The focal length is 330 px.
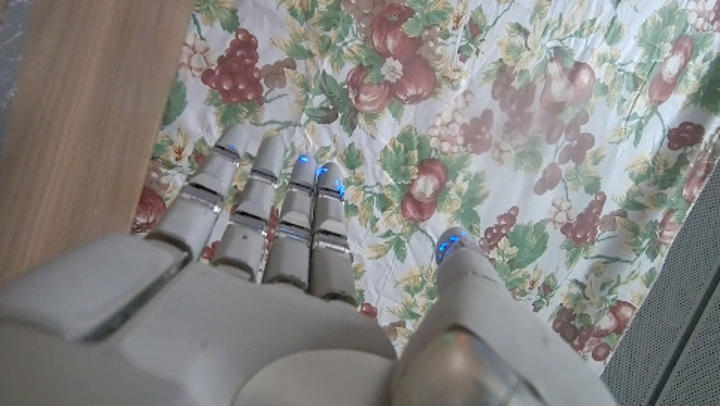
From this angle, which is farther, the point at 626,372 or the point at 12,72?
the point at 626,372

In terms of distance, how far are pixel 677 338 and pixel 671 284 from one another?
0.507 ft

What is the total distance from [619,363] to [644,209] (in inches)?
36.49

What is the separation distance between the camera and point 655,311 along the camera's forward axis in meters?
1.192

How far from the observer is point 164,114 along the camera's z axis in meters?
0.424

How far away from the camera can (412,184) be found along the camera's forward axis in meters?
0.519

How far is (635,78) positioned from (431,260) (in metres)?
0.402

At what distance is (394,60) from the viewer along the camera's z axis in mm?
473

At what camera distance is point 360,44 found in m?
0.460

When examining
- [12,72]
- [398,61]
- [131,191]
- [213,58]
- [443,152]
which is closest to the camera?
[12,72]

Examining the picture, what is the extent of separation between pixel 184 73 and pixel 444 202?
0.411 meters

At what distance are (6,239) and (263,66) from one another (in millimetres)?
321

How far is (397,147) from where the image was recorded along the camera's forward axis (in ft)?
1.645

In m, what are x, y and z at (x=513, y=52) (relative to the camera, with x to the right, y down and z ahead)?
(0.219, -0.200, 0.503)

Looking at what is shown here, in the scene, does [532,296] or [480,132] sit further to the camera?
[532,296]

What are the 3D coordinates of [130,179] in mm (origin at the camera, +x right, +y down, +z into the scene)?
(-276, -26, 378)

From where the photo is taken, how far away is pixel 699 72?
0.573 m

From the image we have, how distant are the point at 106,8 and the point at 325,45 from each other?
263 mm

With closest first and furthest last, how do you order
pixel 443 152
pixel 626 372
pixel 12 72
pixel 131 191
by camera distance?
pixel 12 72
pixel 131 191
pixel 443 152
pixel 626 372

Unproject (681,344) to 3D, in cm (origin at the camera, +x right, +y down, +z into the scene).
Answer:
(100.8, 41.1, 113.8)

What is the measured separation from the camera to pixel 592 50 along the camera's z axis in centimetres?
52.5

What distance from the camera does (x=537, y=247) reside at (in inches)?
23.15

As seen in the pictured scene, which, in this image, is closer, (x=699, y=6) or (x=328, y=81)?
(x=328, y=81)
